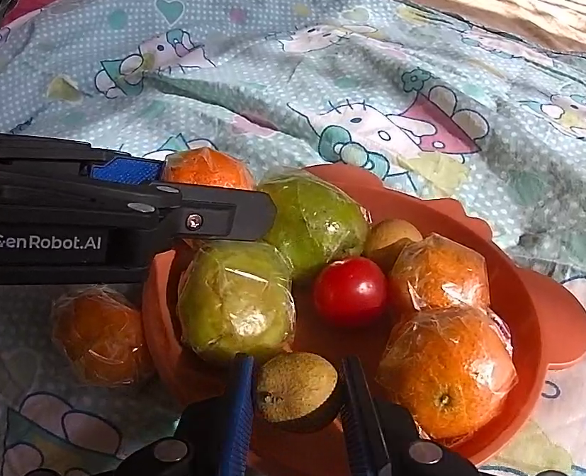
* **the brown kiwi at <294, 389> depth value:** 10 centimetres
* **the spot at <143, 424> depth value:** 14 centimetres
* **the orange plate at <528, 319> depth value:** 13 centimetres
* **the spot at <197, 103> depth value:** 30 centimetres
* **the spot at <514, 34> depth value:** 39 centimetres
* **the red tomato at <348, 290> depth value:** 15 centimetres
